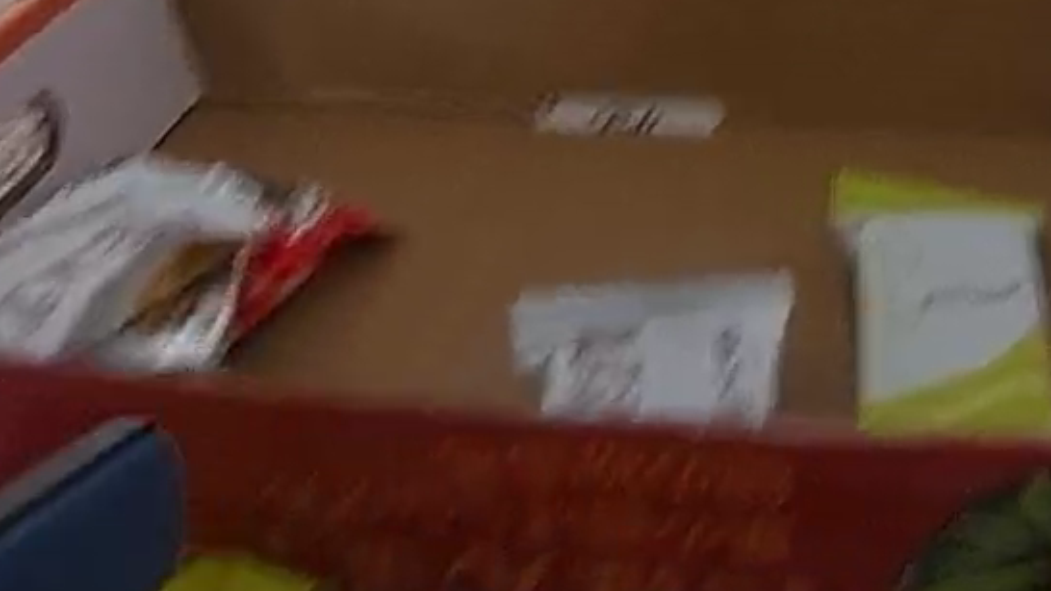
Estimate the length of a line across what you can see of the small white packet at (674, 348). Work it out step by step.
Physical span ≈ 6.1 cm
Endpoints: (511, 348), (782, 348)
Span in the image = 782 − 511 = 271 px
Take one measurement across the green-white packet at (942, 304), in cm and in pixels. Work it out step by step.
Physical span ≈ 4.6 cm
Endpoints: (853, 314), (1048, 293)
Span in the image = √((1048 − 853)² + (314 − 293)²) = 196 px
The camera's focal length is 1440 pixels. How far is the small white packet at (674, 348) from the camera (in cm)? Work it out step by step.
Distance = focal length × physical span / span in the image = 1440 × 6.1 / 271 = 32.4 cm
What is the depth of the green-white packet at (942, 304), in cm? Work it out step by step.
Distance = focal length × physical span / span in the image = 1440 × 4.6 / 196 = 33.8 cm
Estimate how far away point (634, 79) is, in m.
0.45
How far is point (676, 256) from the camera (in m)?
0.39
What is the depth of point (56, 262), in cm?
31.5
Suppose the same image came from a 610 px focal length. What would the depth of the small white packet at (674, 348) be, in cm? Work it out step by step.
Distance = focal length × physical span / span in the image = 610 × 6.1 / 271 = 13.7 cm
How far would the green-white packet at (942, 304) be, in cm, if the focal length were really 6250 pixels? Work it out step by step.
Distance = focal length × physical span / span in the image = 6250 × 4.6 / 196 = 146.7 cm
